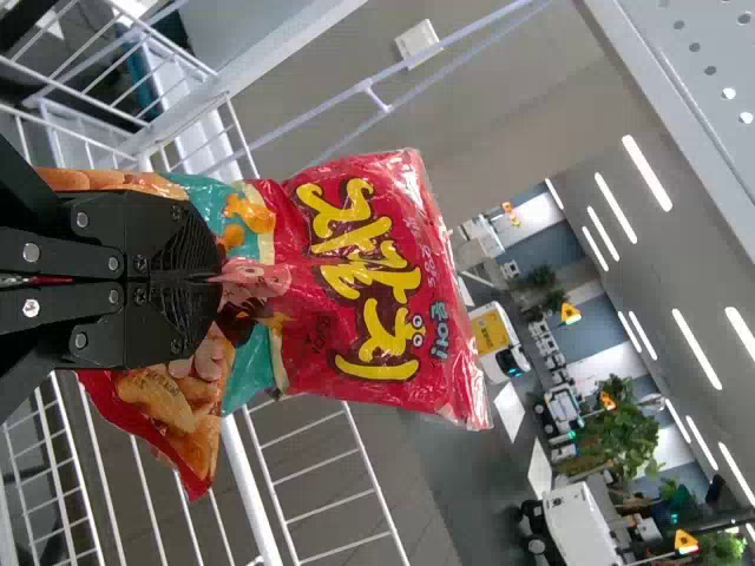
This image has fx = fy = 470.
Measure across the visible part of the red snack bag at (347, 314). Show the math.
True size ~ 12.2 cm
Opposite edges: (311, 169), (369, 401)
Apparent size = sqrt((369 - 311)**2 + (401 - 169)**2) = 239 px
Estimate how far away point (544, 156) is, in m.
1.705
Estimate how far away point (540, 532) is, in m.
3.982
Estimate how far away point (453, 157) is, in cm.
141.4
